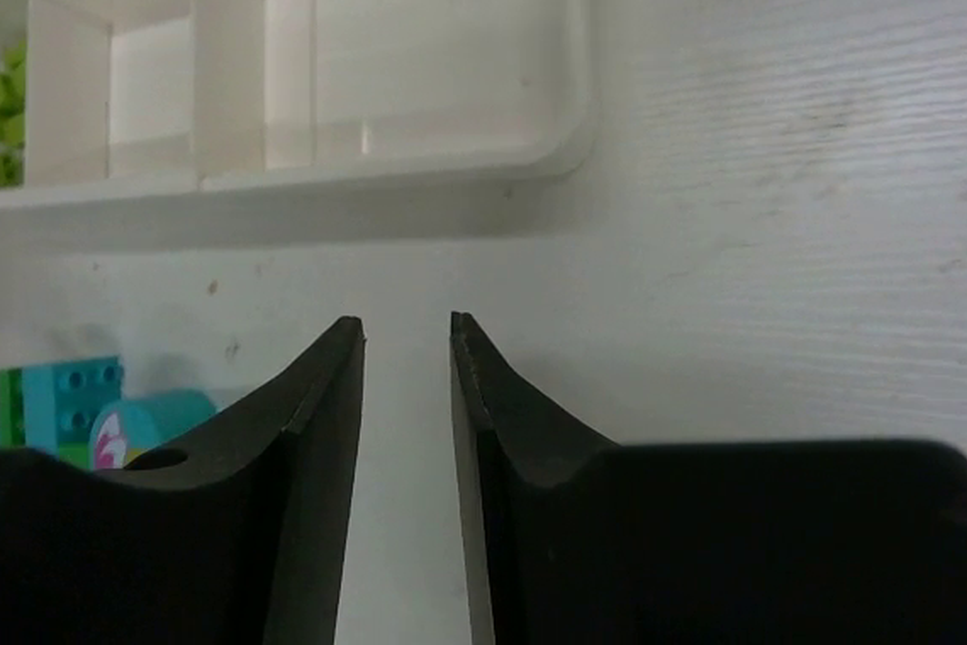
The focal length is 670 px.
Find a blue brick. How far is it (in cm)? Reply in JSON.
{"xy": [65, 394], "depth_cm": 26.7}
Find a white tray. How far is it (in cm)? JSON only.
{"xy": [352, 7], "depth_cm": 24.3}
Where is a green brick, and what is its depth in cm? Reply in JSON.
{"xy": [9, 381], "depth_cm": 27.6}
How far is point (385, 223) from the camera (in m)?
0.23
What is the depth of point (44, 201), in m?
0.22
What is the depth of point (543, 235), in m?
0.21
